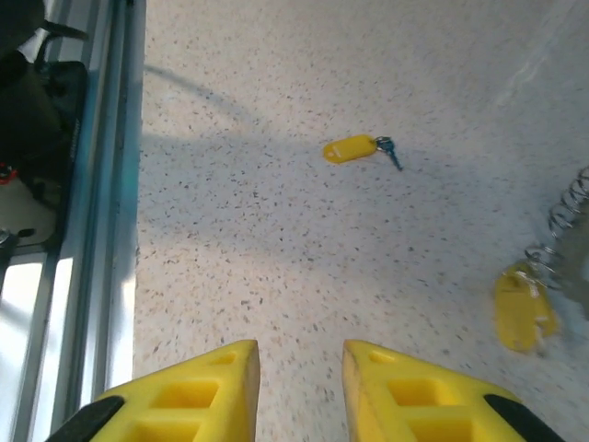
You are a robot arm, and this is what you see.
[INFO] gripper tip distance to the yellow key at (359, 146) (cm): 24.4
